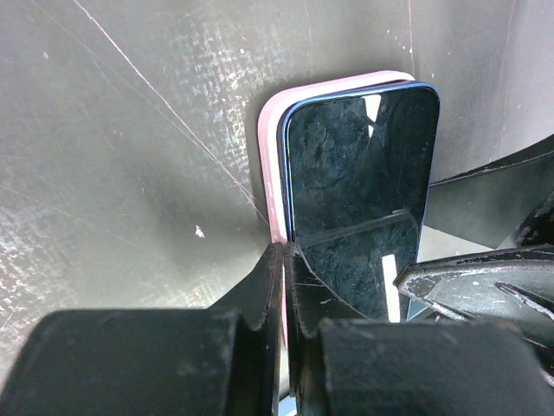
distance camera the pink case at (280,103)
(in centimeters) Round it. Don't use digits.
twelve centimetres
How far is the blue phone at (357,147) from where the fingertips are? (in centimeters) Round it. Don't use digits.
five centimetres
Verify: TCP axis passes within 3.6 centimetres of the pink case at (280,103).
no
